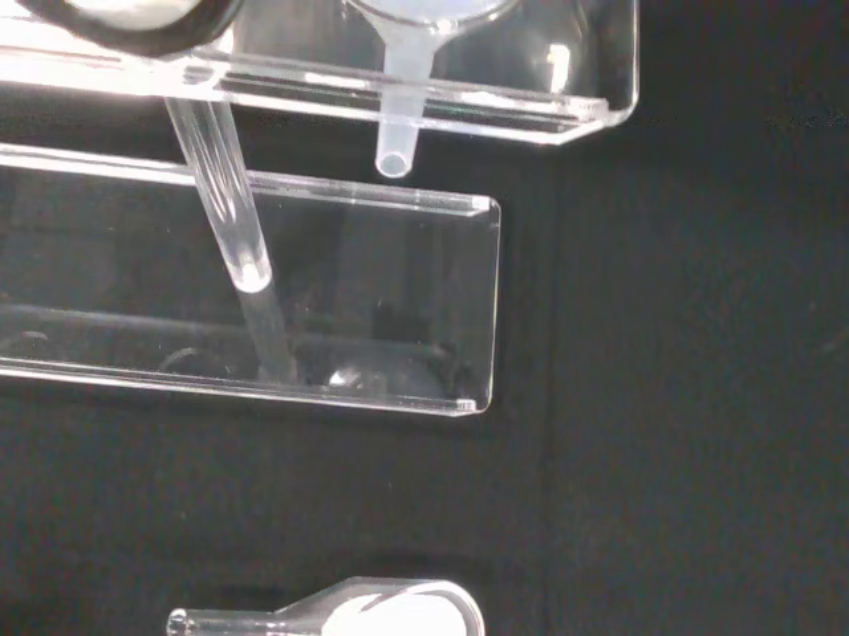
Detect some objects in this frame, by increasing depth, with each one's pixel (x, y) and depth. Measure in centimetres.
white plastic funnel: [411, 32], 15.5 cm
clear acrylic rack: [210, 273], 33.0 cm

